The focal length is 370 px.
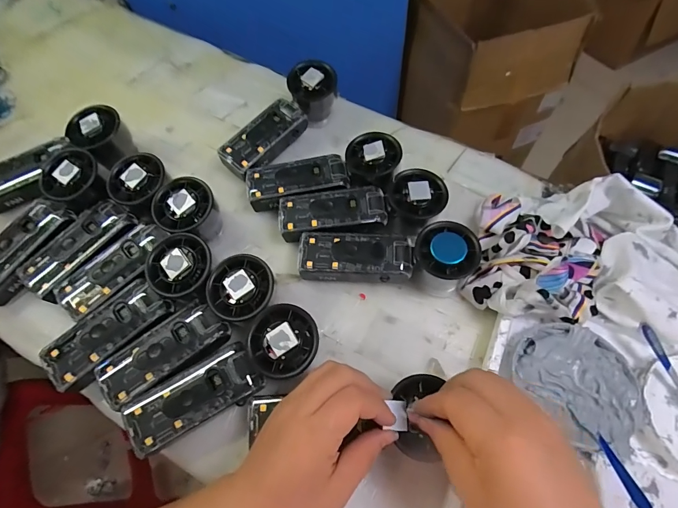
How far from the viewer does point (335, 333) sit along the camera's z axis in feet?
1.164

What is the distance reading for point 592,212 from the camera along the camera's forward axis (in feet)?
1.255

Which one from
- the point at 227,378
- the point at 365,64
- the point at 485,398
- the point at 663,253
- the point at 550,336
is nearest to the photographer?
the point at 485,398

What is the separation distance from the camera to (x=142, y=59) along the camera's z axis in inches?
20.19

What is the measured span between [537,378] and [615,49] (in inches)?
70.84

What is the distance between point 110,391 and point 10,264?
17.6 centimetres

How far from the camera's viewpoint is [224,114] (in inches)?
19.07

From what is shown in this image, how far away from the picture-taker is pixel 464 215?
0.408 meters

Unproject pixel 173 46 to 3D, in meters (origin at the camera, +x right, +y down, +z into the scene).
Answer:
(-0.237, -0.297, 0.526)

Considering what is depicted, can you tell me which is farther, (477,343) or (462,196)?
(462,196)

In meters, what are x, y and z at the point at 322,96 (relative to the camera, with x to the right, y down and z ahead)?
(-0.020, -0.188, 0.438)

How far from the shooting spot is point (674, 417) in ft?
0.997

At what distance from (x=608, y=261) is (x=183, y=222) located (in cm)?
40.3

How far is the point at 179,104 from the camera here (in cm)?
49.2

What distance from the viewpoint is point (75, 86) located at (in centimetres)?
51.6

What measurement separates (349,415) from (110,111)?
40.3 cm

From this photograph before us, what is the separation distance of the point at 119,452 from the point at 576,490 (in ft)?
3.823

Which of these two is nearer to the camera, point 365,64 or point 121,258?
point 121,258

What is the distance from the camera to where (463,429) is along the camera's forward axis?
8.46 inches

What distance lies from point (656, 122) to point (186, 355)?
0.955m

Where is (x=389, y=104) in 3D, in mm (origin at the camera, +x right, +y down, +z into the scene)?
(164, -483, 1189)

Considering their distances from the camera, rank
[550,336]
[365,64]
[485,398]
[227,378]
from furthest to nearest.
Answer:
[365,64]
[550,336]
[227,378]
[485,398]

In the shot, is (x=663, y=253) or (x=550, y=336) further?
(x=663, y=253)
